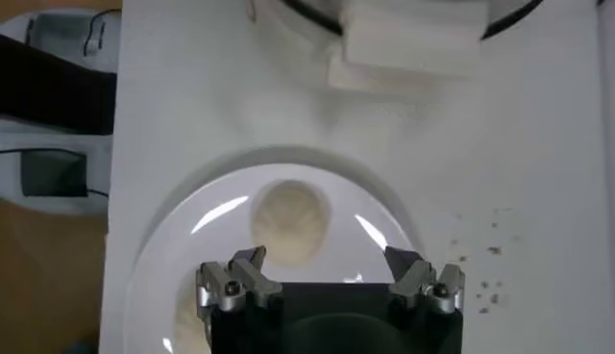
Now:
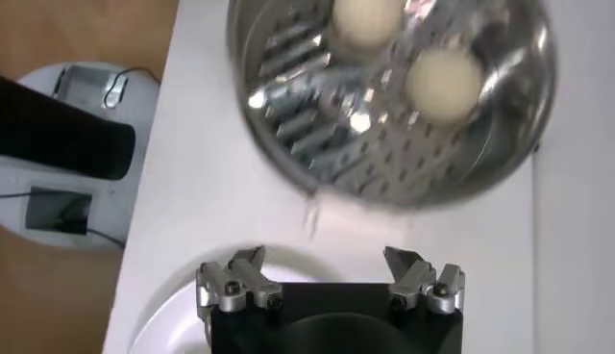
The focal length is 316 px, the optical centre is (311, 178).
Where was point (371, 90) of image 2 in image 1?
out of view
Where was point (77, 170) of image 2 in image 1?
[64, 126]
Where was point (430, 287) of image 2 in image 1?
on the gripper
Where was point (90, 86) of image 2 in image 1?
[66, 38]
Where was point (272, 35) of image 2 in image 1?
out of view
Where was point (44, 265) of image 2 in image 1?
[55, 237]
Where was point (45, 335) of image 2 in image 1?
[69, 304]
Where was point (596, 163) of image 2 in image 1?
out of view
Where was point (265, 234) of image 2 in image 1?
[273, 136]
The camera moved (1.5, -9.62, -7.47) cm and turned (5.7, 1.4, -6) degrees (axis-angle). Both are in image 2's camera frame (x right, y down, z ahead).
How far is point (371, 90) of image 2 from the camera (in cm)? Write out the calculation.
In image 1: out of view, so can't triangulate
Depth ≈ 33.6 cm
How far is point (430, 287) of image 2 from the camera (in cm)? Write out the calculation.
In image 1: it moves with the camera, so can't triangulate
Depth ≈ 15.9 cm
